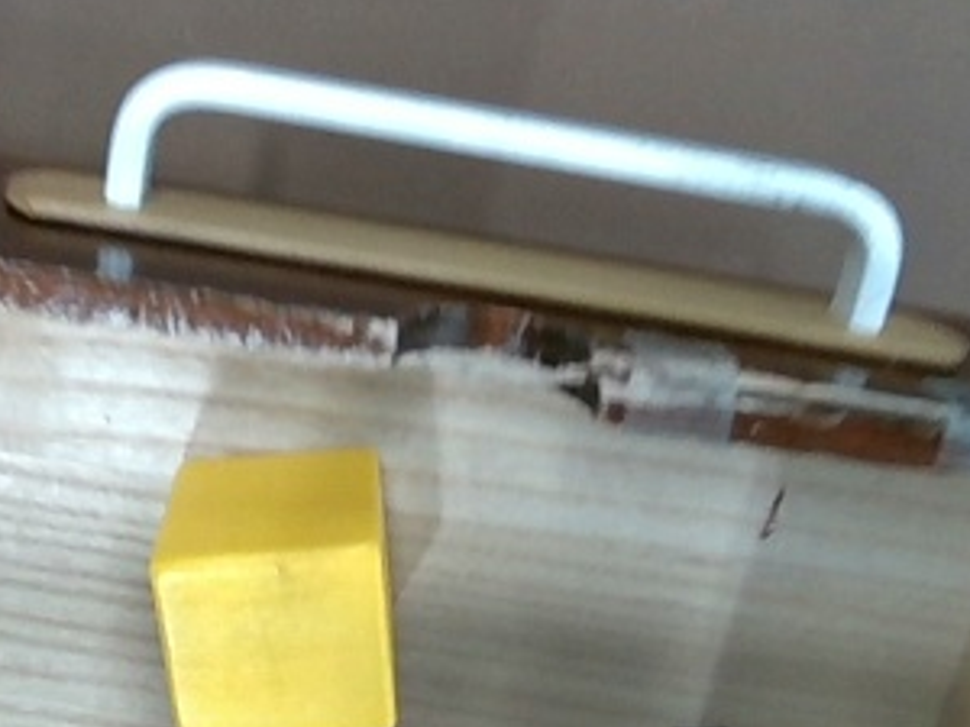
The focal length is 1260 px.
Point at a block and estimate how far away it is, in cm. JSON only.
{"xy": [276, 596], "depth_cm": 26.5}
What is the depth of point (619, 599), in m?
0.323
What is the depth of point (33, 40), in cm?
39.0
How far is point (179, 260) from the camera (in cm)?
24.1
